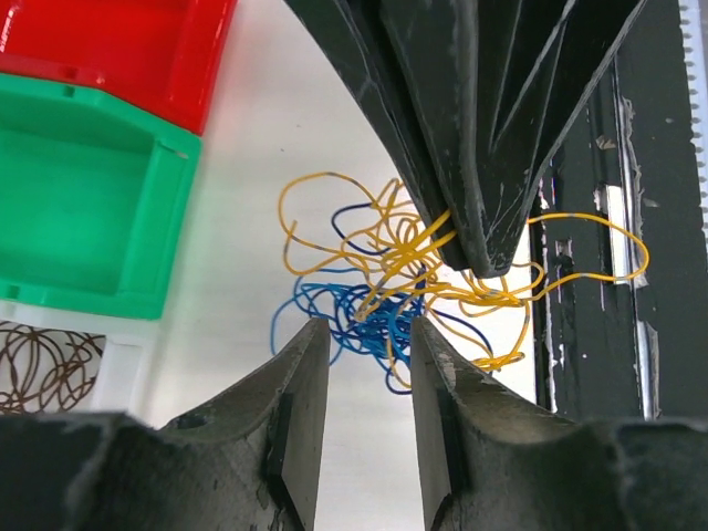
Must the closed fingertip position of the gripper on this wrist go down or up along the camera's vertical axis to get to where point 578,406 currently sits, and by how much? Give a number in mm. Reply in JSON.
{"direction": "down", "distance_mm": 75}

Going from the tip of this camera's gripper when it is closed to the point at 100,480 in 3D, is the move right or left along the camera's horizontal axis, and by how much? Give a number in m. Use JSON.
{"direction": "left", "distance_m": 0.021}

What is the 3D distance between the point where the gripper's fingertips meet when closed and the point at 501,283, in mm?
200

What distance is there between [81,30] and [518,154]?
37.2 cm

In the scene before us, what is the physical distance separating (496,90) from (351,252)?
240 mm

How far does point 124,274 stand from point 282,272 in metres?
0.097

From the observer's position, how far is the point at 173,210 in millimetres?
303

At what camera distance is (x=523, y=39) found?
91 millimetres

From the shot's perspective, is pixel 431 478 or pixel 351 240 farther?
pixel 351 240

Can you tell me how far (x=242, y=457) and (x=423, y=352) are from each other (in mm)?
66

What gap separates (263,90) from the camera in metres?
0.347

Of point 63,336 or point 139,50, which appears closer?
point 63,336

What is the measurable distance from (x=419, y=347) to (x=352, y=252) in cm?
21.5

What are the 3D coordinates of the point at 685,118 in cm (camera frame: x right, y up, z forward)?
(23.8, 10.5, 33.1)

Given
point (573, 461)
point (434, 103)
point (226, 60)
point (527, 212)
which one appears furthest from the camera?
point (226, 60)

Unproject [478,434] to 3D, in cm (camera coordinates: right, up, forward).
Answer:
(1.7, -2.2, 6.2)

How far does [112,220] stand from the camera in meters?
0.337

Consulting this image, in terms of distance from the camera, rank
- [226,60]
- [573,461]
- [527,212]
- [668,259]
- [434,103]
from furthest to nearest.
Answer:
1. [226,60]
2. [668,259]
3. [527,212]
4. [434,103]
5. [573,461]

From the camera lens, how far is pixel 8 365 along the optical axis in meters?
0.324

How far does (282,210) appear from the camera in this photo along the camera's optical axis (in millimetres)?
335

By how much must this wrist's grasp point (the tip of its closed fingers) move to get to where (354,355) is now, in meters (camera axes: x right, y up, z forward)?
(-0.004, -0.042, 0.173)

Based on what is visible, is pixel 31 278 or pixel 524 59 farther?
pixel 31 278

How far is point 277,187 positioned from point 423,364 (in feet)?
0.829

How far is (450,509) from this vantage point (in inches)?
2.81

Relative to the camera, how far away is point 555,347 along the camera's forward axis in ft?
1.039

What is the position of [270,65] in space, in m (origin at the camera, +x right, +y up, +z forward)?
(-0.060, 0.145, 0.349)

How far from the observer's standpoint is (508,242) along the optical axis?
0.118 m
